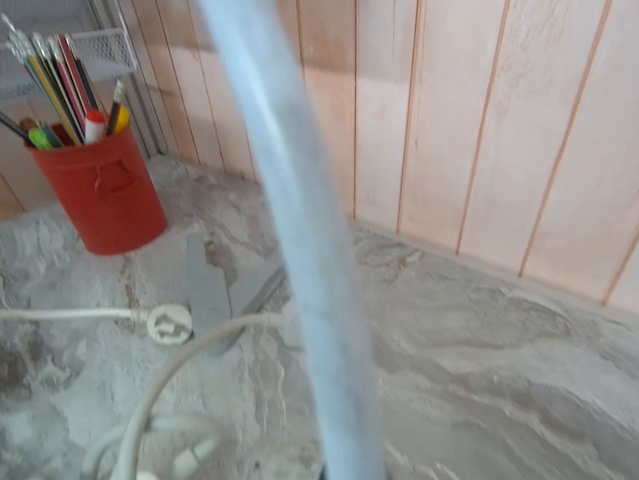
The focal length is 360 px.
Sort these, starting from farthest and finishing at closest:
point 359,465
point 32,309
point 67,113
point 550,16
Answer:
point 67,113 → point 32,309 → point 550,16 → point 359,465

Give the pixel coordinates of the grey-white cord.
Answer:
(309, 226)

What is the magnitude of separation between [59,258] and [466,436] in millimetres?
455

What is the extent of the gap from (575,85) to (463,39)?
9.8 centimetres

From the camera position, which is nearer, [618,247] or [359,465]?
[359,465]

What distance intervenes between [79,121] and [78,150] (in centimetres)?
5.0

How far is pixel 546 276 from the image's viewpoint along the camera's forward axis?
1.101 ft

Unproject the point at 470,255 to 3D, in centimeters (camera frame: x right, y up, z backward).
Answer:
(17.0, -1.6, -38.4)

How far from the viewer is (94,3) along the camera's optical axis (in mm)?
530

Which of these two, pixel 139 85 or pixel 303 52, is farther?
pixel 139 85

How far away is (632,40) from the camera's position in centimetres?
23.6

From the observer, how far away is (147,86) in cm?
63.4

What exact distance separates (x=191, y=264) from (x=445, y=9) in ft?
1.037

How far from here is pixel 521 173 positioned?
12.48 inches

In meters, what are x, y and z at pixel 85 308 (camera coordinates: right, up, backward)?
(-0.222, -0.063, -0.365)

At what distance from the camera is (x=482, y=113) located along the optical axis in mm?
319

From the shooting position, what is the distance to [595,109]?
0.264m

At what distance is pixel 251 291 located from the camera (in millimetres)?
323
